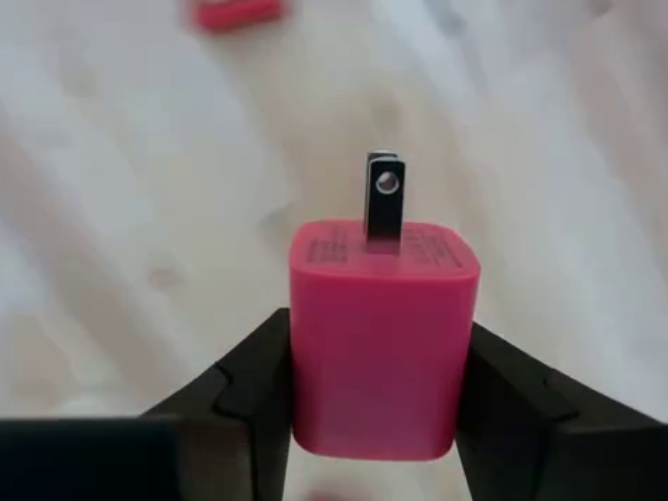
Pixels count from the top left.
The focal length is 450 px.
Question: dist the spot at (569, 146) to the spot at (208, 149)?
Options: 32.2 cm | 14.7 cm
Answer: 14.7 cm

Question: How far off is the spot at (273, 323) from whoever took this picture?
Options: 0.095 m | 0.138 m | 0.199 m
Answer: 0.095 m

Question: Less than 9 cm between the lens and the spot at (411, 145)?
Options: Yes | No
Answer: No

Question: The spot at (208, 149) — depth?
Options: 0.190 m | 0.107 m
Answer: 0.190 m

